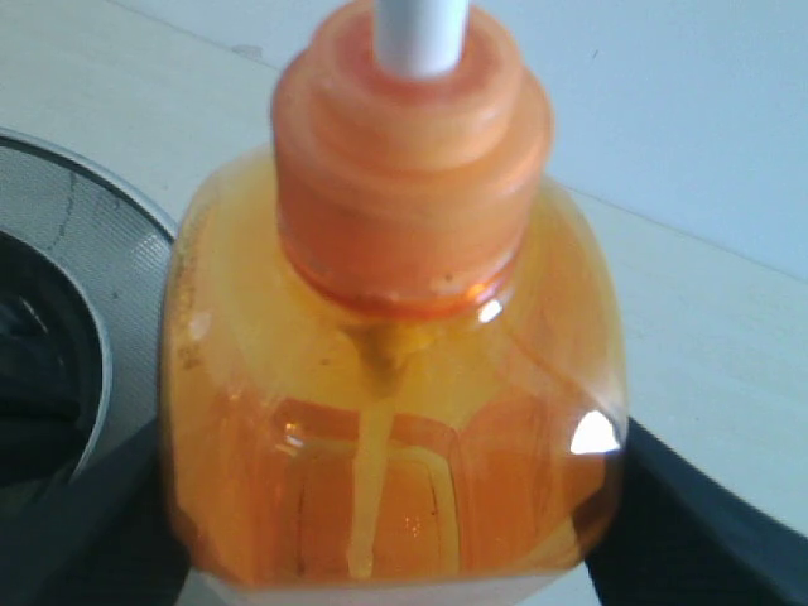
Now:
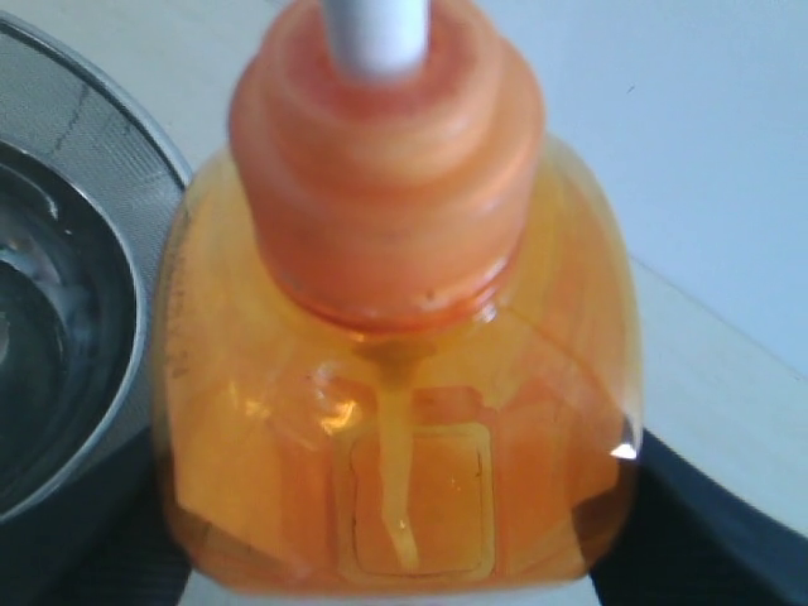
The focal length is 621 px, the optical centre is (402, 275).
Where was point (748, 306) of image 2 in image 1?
[759, 243]
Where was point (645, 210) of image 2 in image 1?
[634, 172]
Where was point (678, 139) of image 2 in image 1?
[648, 98]
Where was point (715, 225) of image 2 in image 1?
[706, 172]
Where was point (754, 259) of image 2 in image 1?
[753, 197]
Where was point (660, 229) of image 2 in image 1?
[654, 187]
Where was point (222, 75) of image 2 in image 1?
[204, 133]
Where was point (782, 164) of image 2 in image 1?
[754, 100]
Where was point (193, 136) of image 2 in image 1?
[187, 196]
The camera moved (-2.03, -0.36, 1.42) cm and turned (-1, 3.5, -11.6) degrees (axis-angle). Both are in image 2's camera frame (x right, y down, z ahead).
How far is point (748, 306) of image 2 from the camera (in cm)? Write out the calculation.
Match in image 1: (759, 243)
Lens distortion: small
Corrected for the turn = (759, 243) rotated by (1, -3.5, 11.6) degrees = (711, 300)
Shift in x = 711 - 748 = -37 px
Pixels from centre = 711 - 402 = 309 px
Depth = (focal length * move right - pixels from centre * move ahead) / shift = (621 * (-2.03) - 309 * 1.42) / (-37) = (-1260.63 - 438.78) / (-37) = -1699.41 / (-37) = 45.9 cm
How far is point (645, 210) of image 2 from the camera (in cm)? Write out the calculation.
Match in image 1: (634, 172)
Lens distortion: small
Corrected for the turn = (634, 172) rotated by (1, -3.5, 11.6) degrees = (609, 207)
Shift in x = 609 - 645 = -36 px
Pixels from centre = 609 - 402 = 207 px
Depth = (focal length * move right - pixels from centre * move ahead) / shift = (621 * (-2.03) - 207 * 1.42) / (-36) = (-1260.63 - 293.94) / (-36) = -1554.57 / (-36) = 43.2 cm
